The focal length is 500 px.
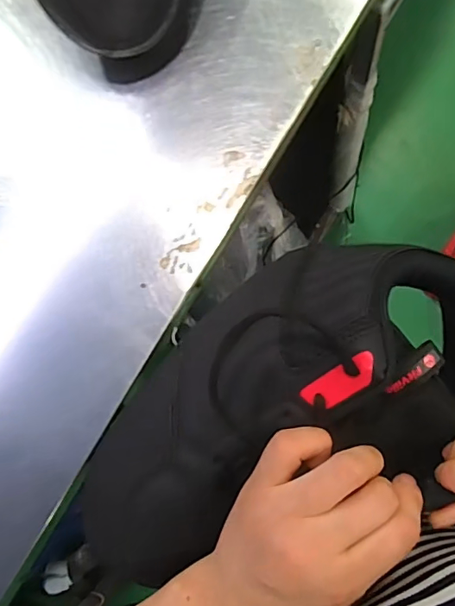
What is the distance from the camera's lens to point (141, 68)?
1.935ft

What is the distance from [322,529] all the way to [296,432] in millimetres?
46

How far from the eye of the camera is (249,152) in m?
0.563

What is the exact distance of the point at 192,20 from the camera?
0.600 m

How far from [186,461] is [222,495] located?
2.7 cm

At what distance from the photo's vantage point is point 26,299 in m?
1.982

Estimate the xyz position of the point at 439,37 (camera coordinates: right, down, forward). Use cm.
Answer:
(61.4, -72.3, 146.3)

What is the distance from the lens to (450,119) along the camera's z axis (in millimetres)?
1524

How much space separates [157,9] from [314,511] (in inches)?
21.61

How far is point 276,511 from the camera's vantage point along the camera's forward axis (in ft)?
0.698

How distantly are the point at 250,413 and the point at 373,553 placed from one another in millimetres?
92

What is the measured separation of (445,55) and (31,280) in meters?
1.549

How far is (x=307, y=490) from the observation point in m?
0.211

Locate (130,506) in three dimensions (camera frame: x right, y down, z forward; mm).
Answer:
(-52, 118, 279)

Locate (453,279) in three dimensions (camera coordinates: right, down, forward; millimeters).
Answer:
(119, -10, 247)

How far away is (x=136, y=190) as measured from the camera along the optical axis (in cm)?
212.8

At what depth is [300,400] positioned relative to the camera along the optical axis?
9.44 inches
